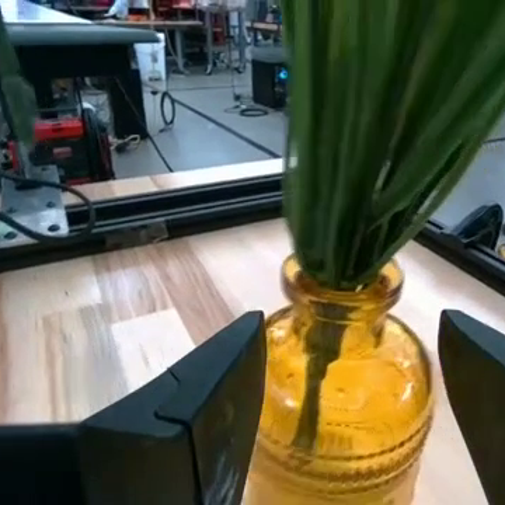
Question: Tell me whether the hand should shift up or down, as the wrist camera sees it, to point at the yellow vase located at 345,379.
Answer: down

